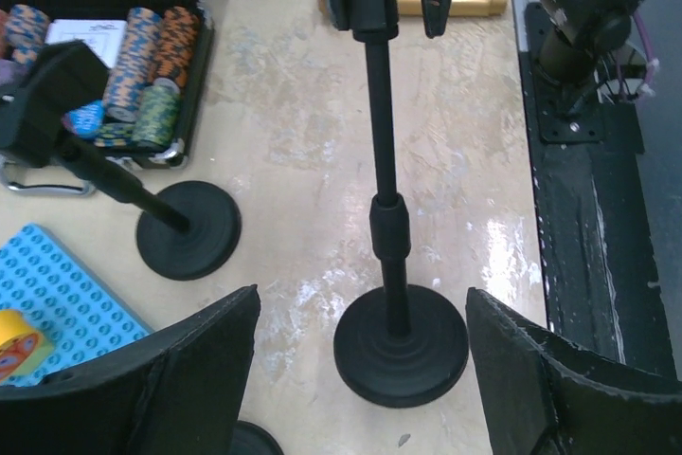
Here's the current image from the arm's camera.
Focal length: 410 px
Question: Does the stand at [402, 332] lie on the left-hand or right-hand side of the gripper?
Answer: right

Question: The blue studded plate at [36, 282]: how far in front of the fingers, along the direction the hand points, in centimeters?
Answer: 15.3 centimeters

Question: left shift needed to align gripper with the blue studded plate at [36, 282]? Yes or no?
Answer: yes

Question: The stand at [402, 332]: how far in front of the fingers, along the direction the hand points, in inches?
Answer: 2.8 inches

